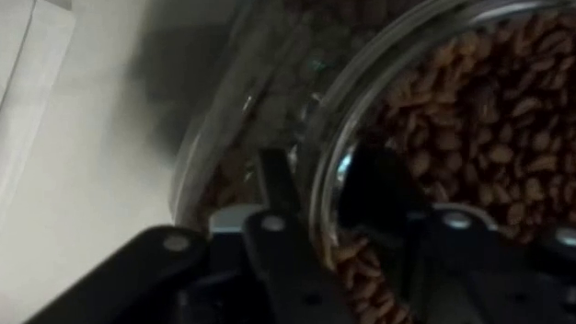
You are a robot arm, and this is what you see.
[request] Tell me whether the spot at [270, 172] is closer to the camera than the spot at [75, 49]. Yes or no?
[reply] Yes.
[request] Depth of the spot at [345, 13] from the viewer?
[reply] 7.2 inches.
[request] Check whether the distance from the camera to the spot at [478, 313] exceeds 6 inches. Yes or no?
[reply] No.
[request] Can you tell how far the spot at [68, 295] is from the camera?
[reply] 4.1 inches.
